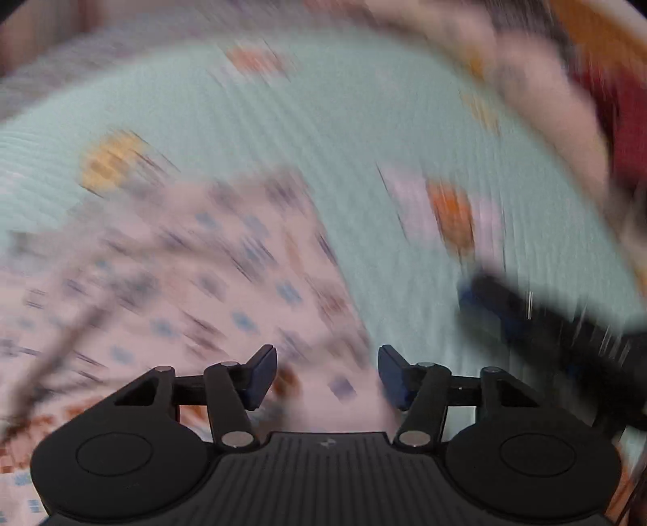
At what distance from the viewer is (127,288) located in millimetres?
184

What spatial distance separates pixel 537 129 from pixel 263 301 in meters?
0.629

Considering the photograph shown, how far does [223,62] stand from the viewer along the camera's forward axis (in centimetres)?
40.1

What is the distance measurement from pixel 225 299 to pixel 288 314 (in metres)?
0.044

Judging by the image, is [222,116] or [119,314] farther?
[222,116]

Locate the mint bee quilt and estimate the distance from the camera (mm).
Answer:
(283,121), 316 mm

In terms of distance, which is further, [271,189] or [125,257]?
[271,189]

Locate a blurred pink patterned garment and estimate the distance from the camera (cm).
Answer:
(194, 291), 19.3 cm

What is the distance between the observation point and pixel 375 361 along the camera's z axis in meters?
0.190

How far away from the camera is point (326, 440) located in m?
0.061

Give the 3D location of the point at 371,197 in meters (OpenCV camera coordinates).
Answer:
(0.042, -0.075, 0.272)

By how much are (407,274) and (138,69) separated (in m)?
0.588

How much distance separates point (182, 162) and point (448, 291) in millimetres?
273

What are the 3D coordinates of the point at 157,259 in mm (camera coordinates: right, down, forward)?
(-126, -14, 200)

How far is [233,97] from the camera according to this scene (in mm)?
335

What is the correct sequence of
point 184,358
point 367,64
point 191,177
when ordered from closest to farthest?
point 184,358 < point 191,177 < point 367,64

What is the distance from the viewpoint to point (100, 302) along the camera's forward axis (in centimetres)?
17.4

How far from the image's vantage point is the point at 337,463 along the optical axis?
0.054m

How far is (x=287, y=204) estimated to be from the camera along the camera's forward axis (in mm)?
244
